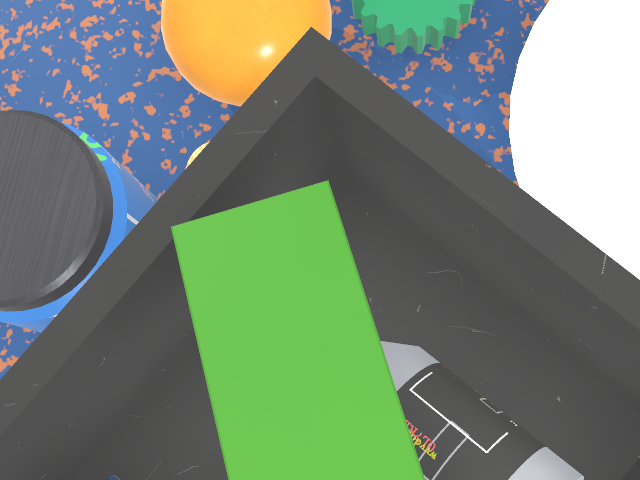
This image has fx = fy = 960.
depth of the spot at column 367, row 312
Spell it out. twenty-seven centimetres
Depth estimate for the spot at column 610, row 178, please. Spell it out. forty-two centimetres
Please tell me whether the spot at column 50, row 172 or the spot at column 465, row 321 is farther from the camera. the spot at column 465, row 321
is the camera less than 38 centimetres away from the spot at column 487, row 207
Return a boolean. true
Let me know the depth of the spot at column 12, row 229. Spell it out. thirty-two centimetres
